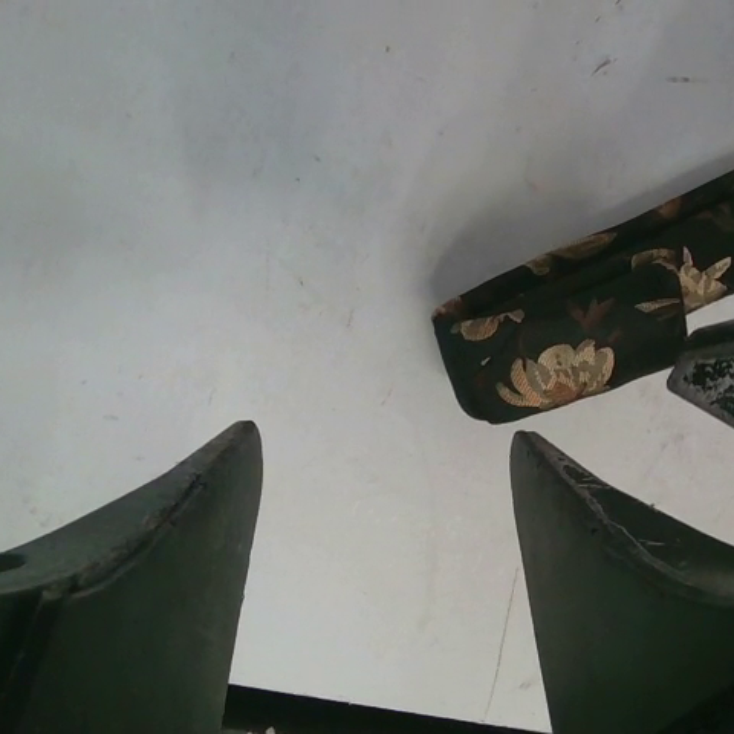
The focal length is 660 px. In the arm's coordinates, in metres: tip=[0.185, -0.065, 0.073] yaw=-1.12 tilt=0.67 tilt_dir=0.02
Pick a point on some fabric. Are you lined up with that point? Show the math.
Fabric: at (572, 324)
Spot straight below the gripper: (315, 367)
Error right in the picture ≈ 0.068 m
Error up in the picture ≈ 0.017 m
Picture right, in the arm's axes = (cos(yaw), sin(yaw)) = (cos(-1.12), sin(-1.12)) = (0.436, -0.900)
Picture up, in the arm's axes = (-sin(yaw), cos(yaw)) = (0.900, 0.436)
Move = error right · picture right + error up · picture up = 0.068 · (0.436, -0.900) + 0.017 · (0.900, 0.436) = (0.045, -0.054) m
Target = tip + move = (0.185, -0.065) + (0.045, -0.054) = (0.230, -0.119) m
Distance to move = √(0.045² + (-0.054)²) = 0.070 m
Lined up (within 0.02 m)? 0.070 ≥ 0.02, so no
